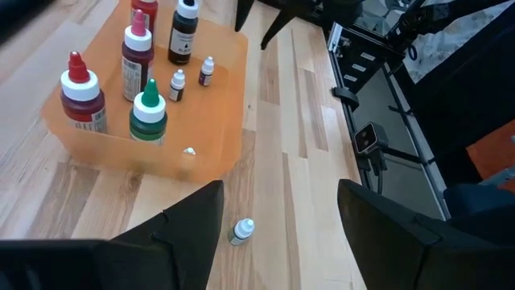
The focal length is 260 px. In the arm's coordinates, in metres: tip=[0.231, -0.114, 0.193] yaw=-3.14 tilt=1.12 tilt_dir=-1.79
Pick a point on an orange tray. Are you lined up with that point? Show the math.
Orange tray: at (218, 105)
Going straight down, the gripper lands: below the image
Gap right in the image ≈ 0.000 m
Gap up in the image ≈ 0.259 m
Image right, in the arm's axes = (cos(yaw), sin(yaw)) = (cos(-3.14), sin(-3.14)) = (-1.000, -0.002)
Image up, in the arm's axes = (-sin(yaw), cos(yaw)) = (0.002, -1.000)
Move = gap right × image right + gap up × image up = 0.000 × (-1.000, -0.002) + 0.259 × (0.002, -1.000) = (0.001, -0.259) m
Target = tip + move = (0.231, -0.114) + (0.001, -0.259) = (0.232, -0.373) m
Length of the move = √(0.001² + (-0.259)²) = 0.259 m
Lined up (within 0.02 m)? 0.259 ≥ 0.02, so no
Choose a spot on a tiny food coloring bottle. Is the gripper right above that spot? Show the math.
Tiny food coloring bottle: at (242, 232)
Going straight down, the gripper lands: below the image
Gap right in the image ≈ 0.043 m
Gap up in the image ≈ 0.056 m
Image right, in the arm's axes = (cos(yaw), sin(yaw)) = (cos(-3.14), sin(-3.14)) = (-1.000, -0.002)
Image up, in the arm's axes = (-sin(yaw), cos(yaw)) = (0.002, -1.000)
Move = gap right × image right + gap up × image up = 0.043 × (-1.000, -0.002) + 0.056 × (0.002, -1.000) = (-0.043, -0.056) m
Target = tip + move = (0.231, -0.114) + (-0.043, -0.056) = (0.188, -0.170) m
Length of the move = √((-0.043)² + (-0.056)²) = 0.071 m
Lined up (within 0.02 m)? 0.071 ≥ 0.02, so no
